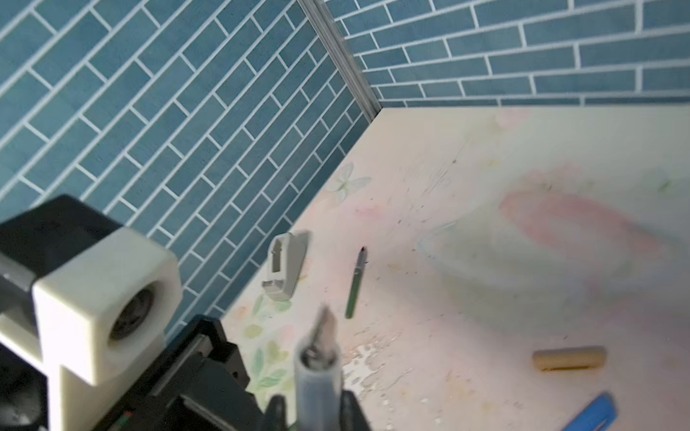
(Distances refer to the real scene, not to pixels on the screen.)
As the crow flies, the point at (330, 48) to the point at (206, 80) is 29.5 centimeters.
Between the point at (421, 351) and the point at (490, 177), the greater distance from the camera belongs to the point at (490, 177).
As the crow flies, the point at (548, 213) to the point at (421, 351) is 23.3 centimeters.
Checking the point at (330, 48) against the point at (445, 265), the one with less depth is the point at (445, 265).
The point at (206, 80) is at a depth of 60.1 centimeters.
